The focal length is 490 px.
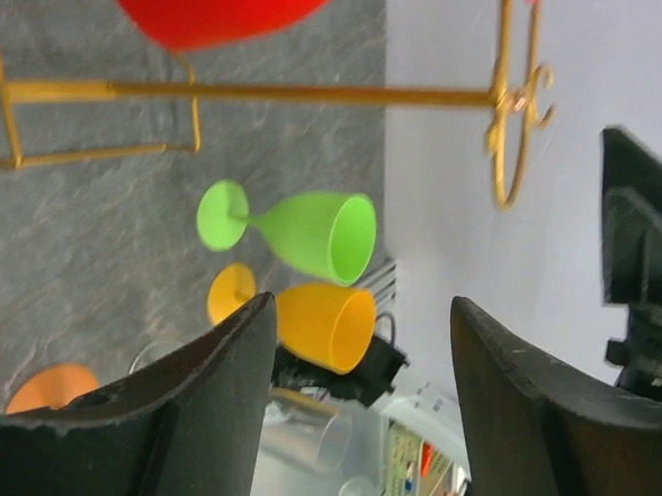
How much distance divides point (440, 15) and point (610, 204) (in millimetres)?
574

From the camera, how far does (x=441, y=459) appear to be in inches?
41.97

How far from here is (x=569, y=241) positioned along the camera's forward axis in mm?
746

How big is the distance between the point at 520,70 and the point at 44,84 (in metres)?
0.624

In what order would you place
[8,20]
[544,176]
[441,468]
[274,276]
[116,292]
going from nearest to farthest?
[8,20]
[116,292]
[274,276]
[544,176]
[441,468]

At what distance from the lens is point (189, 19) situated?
211 mm

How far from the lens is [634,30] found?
0.623m

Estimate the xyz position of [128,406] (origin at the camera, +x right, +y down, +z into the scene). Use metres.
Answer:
(-0.029, 0.023, 0.072)

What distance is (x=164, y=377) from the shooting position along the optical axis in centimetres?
8.7

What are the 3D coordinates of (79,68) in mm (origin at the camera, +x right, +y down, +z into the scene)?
(-193, -139, 388)

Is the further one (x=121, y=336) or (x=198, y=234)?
(x=198, y=234)

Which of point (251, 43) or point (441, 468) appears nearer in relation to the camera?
point (251, 43)

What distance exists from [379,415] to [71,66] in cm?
84.3

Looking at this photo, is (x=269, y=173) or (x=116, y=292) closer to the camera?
(x=116, y=292)

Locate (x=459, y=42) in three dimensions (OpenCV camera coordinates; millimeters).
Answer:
(204, -326, 750)

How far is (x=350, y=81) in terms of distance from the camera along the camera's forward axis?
70.9 centimetres

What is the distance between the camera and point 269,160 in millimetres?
590

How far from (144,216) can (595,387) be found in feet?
1.448

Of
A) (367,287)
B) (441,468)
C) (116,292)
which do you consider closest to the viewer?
(116,292)

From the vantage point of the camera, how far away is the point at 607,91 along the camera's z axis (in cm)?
66.0

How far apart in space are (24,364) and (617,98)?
2.484ft

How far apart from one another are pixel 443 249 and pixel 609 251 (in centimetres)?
56.6

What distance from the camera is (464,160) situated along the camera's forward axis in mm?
803
